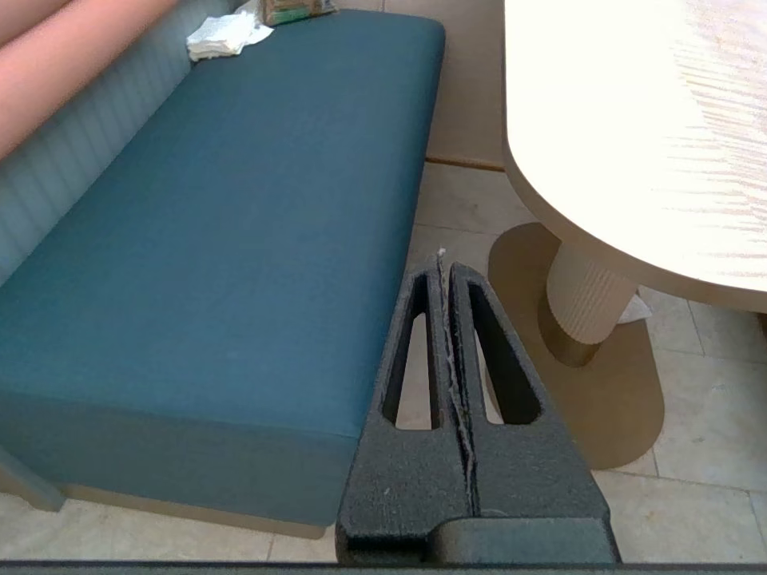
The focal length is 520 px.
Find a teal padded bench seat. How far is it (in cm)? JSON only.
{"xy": [216, 224], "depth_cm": 78.1}
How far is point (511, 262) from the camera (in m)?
1.403
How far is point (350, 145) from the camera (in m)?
0.932
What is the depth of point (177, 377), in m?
0.605
